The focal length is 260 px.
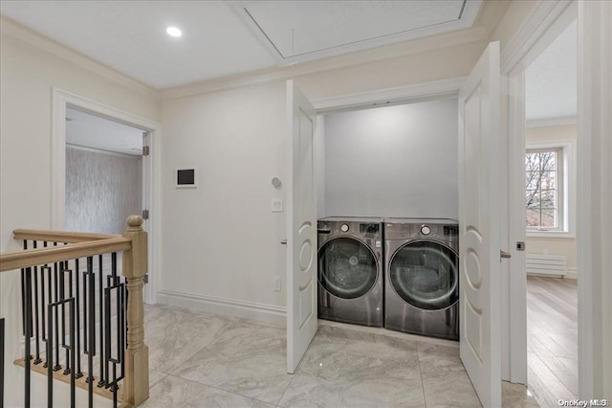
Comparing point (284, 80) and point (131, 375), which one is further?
point (284, 80)

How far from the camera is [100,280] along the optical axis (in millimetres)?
1489

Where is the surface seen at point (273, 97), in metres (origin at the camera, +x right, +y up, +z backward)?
(-0.31, 1.03, -2.48)

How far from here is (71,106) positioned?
87.4 inches

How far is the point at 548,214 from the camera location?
422cm

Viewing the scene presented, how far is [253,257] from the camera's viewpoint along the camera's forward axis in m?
2.56

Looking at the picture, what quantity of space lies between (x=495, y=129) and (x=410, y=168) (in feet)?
5.02

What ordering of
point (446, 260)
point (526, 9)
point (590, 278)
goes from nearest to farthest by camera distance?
point (590, 278), point (526, 9), point (446, 260)

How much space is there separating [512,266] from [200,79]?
3096mm

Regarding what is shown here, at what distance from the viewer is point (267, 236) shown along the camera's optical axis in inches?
98.5

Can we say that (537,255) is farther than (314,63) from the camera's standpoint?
Yes

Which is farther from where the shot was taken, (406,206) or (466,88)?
(406,206)

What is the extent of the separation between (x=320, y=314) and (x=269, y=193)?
1234mm

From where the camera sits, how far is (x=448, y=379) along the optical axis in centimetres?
168

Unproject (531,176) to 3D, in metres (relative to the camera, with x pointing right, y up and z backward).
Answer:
(3.76, 0.46, -4.30)

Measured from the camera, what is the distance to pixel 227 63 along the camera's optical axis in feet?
7.77

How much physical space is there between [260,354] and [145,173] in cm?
233

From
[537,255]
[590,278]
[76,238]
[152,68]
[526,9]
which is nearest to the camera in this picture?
[590,278]

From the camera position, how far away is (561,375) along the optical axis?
171 cm

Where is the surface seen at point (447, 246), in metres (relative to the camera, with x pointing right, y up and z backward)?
(1.12, -0.34, -2.04)

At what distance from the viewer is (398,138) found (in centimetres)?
285

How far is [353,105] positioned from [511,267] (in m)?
1.65

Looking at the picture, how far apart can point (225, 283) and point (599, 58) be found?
114 inches
